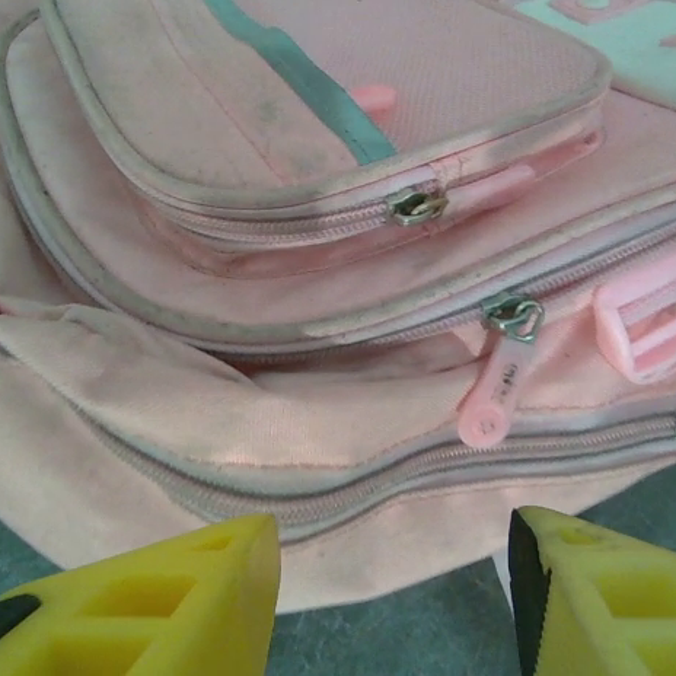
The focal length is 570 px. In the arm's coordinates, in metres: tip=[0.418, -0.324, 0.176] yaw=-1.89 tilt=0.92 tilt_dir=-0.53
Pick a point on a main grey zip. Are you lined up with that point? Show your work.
Main grey zip: pixel (407, 480)
Where the gripper would land if lowered straight down: (329, 562)
Gap right in the picture ≈ 0.018 m
Gap up in the picture ≈ 0.021 m
Picture right, in the arm's axes = (cos(yaw), sin(yaw)) = (cos(-1.89), sin(-1.89)) = (-0.314, -0.949)
Picture up, in the arm's axes = (-sin(yaw), cos(yaw)) = (0.949, -0.314)
Move = gap right × picture right + gap up × picture up = 0.018 × (-0.314, -0.949) + 0.021 × (0.949, -0.314) = (0.014, -0.024) m
Goal = tip + move = (0.418, -0.324) + (0.014, -0.024) = (0.432, -0.348) m
Distance to move = √(0.014² + (-0.024)²) = 0.028 m
Lined up (within 0.02 m)? 0.028 ≥ 0.02, so no
